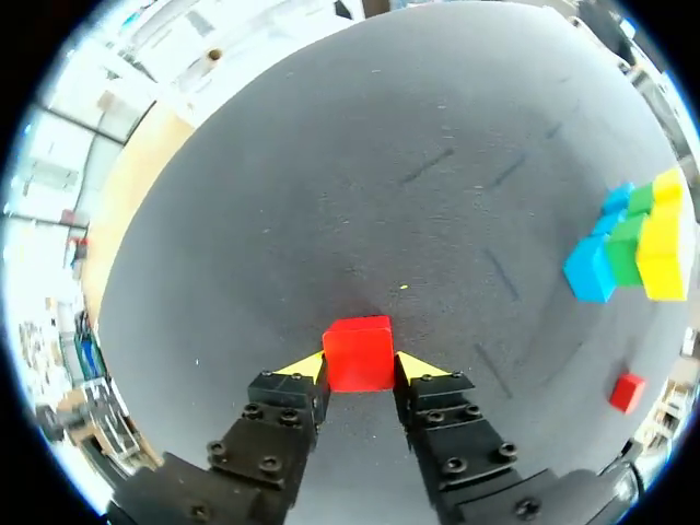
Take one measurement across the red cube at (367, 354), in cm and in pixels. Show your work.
Physical span ≈ 3.0 cm
Opposite edges: (325, 358), (394, 352)
Span in pixels = √((394 - 325)² + (358 - 352)²) = 69 px
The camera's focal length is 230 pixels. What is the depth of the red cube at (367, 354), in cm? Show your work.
Depth = focal length × physical span / span in pixels = 230 × 3.0 / 69 = 10.0 cm
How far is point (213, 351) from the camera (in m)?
0.13
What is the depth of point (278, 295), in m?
0.13
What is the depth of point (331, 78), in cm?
13.2
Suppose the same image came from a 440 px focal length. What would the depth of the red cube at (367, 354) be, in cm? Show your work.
Depth = focal length × physical span / span in pixels = 440 × 3.0 / 69 = 19.1 cm
